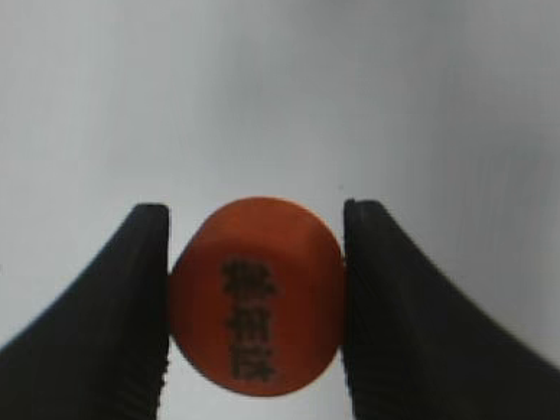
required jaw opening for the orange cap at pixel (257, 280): 2.7 cm
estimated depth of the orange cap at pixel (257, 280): 10.4 cm
